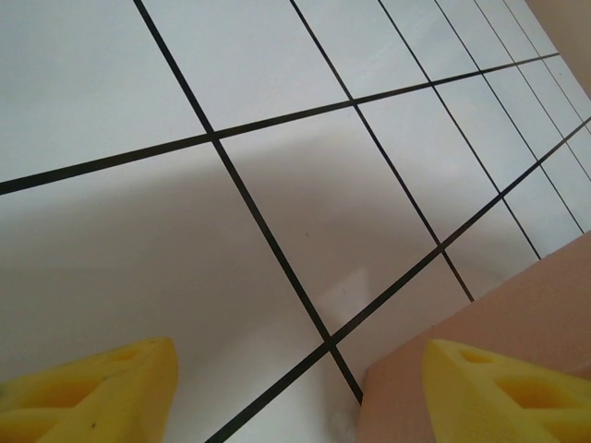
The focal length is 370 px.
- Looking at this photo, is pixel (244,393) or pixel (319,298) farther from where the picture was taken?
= pixel (319,298)
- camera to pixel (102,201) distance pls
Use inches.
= 4.9
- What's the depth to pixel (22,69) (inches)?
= 4.9
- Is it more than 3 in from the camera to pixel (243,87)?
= yes
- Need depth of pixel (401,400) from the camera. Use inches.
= 5.1
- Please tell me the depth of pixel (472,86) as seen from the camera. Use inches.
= 12.6
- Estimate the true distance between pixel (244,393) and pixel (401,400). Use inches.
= 2.2
